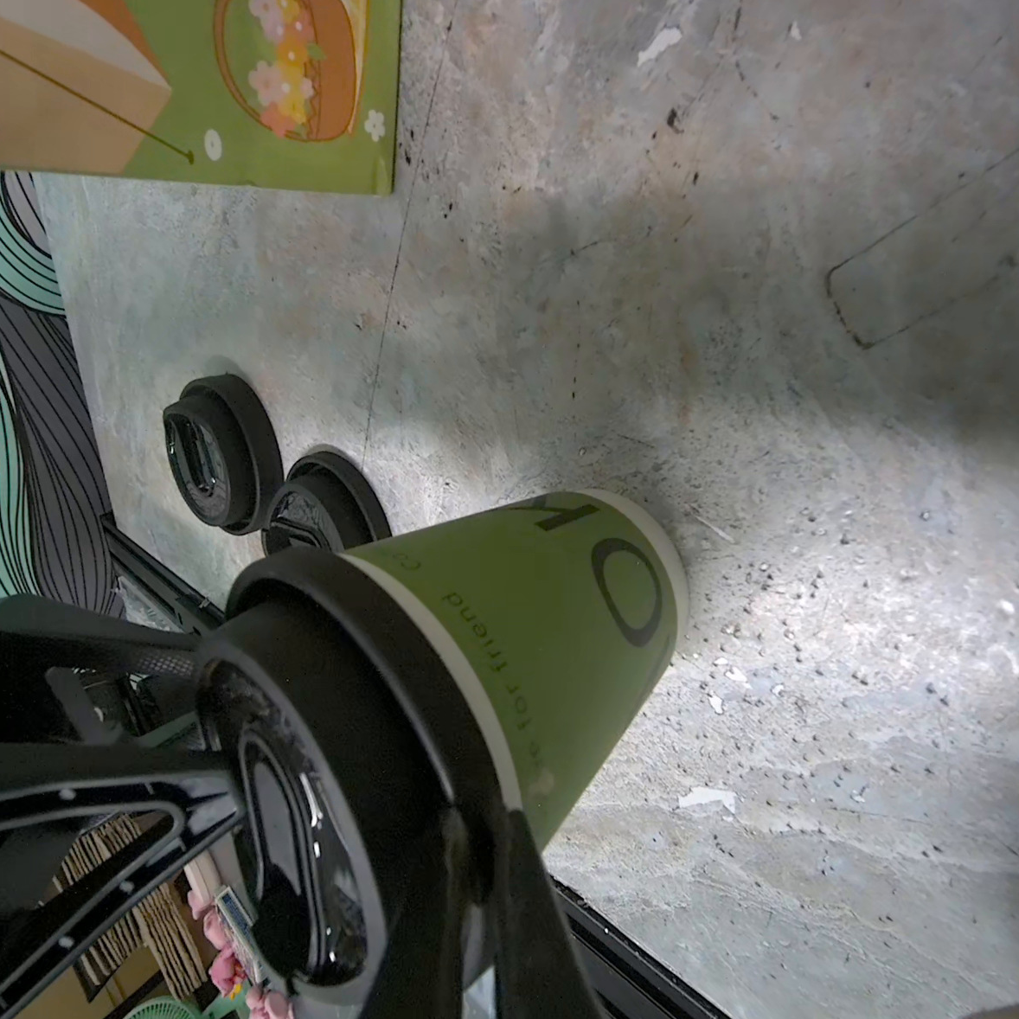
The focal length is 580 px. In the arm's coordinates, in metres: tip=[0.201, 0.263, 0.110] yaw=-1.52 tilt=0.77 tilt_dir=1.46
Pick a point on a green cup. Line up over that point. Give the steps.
Green cup: at (541, 591)
Where the gripper would land: (532, 783)
Gap right in the picture ≈ -0.017 m
Gap up in the picture ≈ 0.020 m
Picture right, in the arm's axes = (cos(yaw), sin(yaw)) = (cos(-1.52), sin(-1.52)) = (0.051, -0.999)
Picture up, in the arm's axes = (-sin(yaw), cos(yaw)) = (0.999, 0.051)
Move = gap right × picture right + gap up × picture up = -0.017 × (0.051, -0.999) + 0.020 × (0.999, 0.051) = (0.019, 0.018) m
Target = tip + move = (0.201, 0.263) + (0.019, 0.018) = (0.220, 0.281) m
Distance to move = √(0.019² + 0.018²) = 0.026 m
Lined up before moving (within 0.02 m)? 0.026 ≥ 0.02, so no
